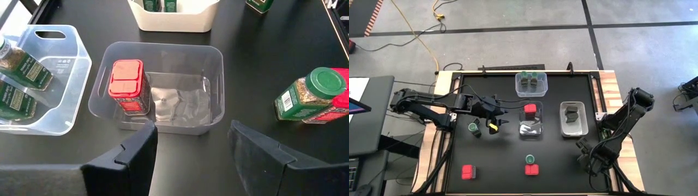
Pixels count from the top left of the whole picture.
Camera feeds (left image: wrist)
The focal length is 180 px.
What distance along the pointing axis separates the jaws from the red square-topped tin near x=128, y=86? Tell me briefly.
154 mm from the fingertips.
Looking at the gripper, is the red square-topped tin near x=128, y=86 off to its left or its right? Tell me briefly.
My answer: left.
